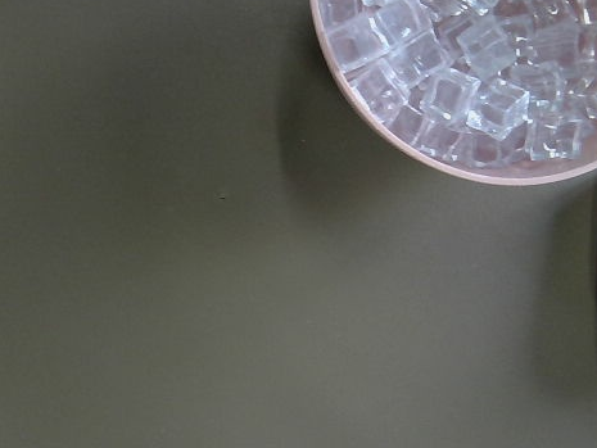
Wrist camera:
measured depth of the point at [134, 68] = 36.5 centimeters.
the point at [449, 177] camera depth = 38.3 centimeters.
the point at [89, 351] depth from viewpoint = 36.8 centimeters.
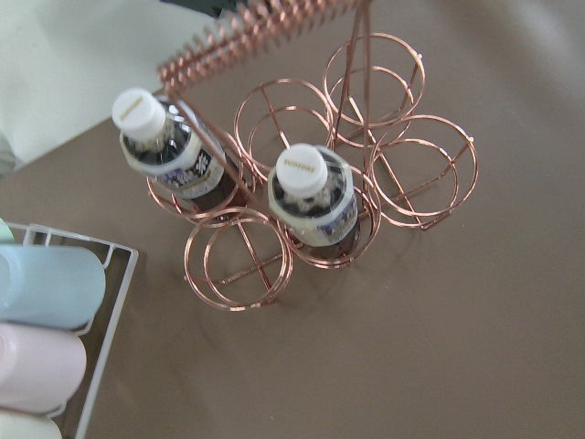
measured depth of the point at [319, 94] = 48.1 centimeters.
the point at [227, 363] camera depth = 45.0 centimeters.
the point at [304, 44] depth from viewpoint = 49.7 centimeters.
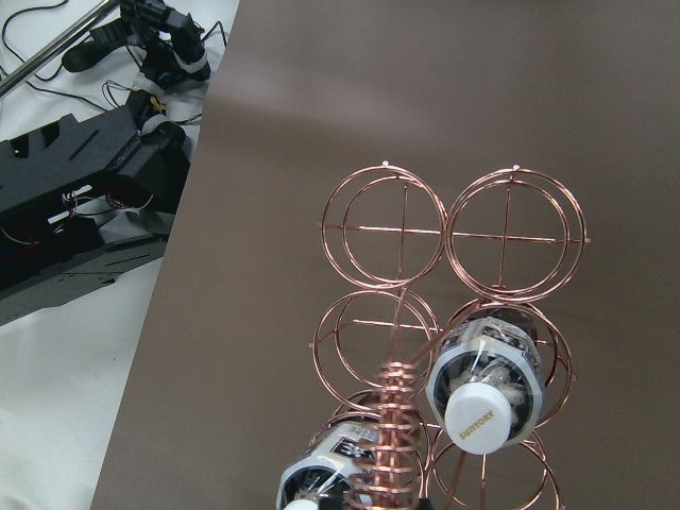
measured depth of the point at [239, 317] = 57.0 centimeters.
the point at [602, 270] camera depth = 51.4 centimeters.
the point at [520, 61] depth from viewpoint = 55.2 centimeters.
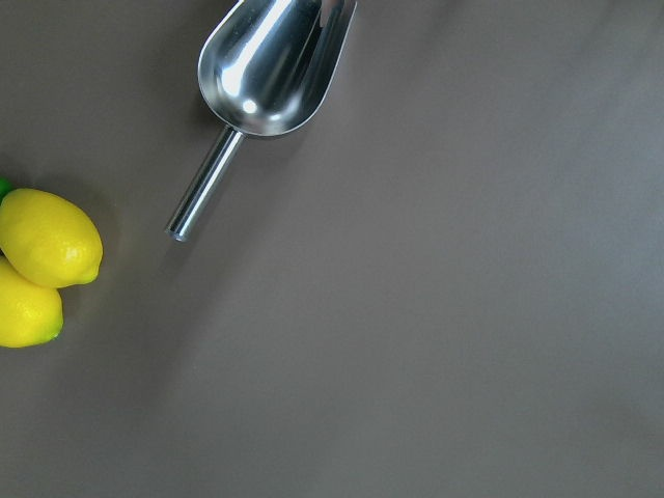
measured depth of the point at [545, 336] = 42.3 centimeters.
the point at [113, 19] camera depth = 39.8 centimeters.
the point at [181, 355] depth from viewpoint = 43.3 centimeters.
